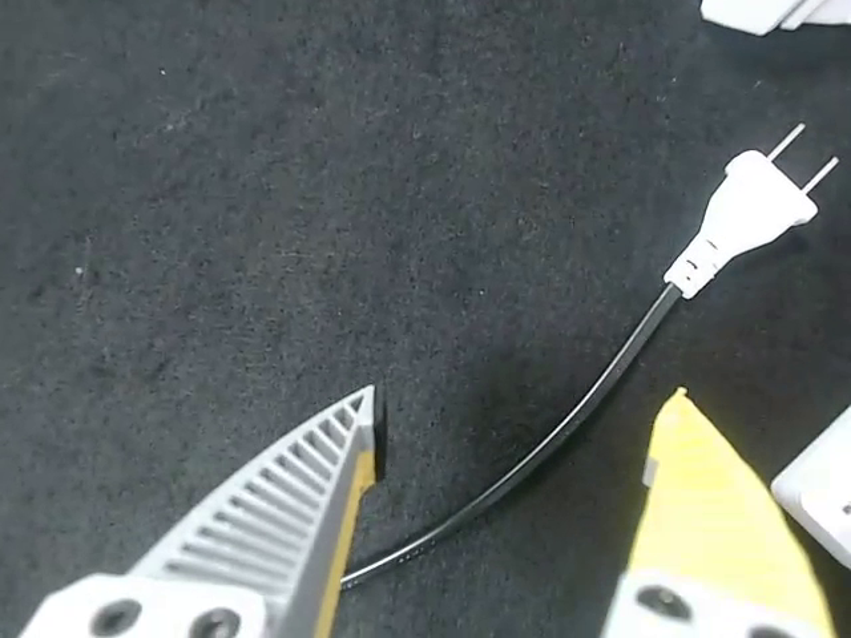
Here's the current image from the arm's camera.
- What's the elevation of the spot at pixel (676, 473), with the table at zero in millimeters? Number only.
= 74
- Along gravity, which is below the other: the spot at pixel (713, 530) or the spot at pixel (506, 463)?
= spot at pixel (506, 463)
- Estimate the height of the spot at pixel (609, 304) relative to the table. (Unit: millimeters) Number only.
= 0
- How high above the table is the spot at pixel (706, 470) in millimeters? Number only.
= 73
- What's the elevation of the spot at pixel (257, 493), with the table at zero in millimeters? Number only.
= 72
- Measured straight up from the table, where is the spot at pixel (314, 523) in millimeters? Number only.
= 77
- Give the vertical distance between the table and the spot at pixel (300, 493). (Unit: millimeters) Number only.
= 72
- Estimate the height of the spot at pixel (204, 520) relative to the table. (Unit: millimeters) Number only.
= 79
